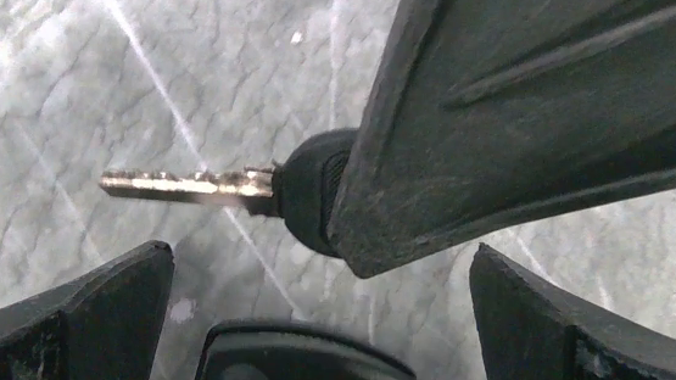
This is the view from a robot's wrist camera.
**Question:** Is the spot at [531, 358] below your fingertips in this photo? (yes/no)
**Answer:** yes

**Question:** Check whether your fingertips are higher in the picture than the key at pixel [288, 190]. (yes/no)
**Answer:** no

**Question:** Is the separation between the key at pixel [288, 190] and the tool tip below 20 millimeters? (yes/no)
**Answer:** no

